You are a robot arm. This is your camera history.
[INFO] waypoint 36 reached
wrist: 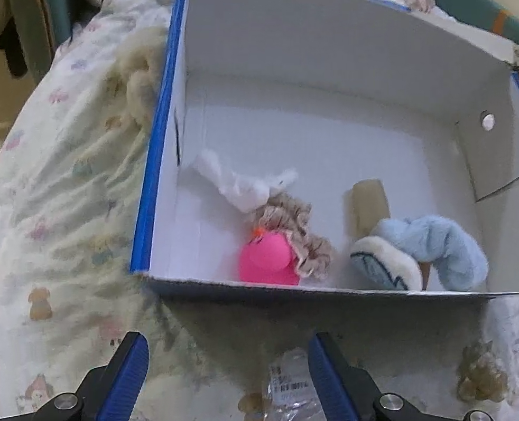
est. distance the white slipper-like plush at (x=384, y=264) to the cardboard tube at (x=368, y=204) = 6.5 cm.
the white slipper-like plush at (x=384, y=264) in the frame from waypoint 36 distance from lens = 22.2 cm.
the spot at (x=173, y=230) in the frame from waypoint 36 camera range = 24.7 cm.
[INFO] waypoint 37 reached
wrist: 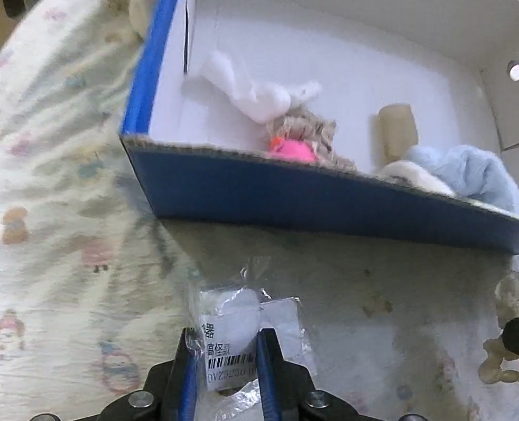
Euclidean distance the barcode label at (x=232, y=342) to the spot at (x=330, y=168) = 6.9 cm.
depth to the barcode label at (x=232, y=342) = 11.1 cm.
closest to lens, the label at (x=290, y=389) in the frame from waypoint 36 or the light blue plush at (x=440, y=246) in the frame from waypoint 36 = The label.
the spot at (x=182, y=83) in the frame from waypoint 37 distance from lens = 21.4 cm.
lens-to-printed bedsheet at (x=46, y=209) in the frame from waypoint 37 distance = 17.3 cm.
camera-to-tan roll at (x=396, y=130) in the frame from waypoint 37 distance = 23.2 cm.
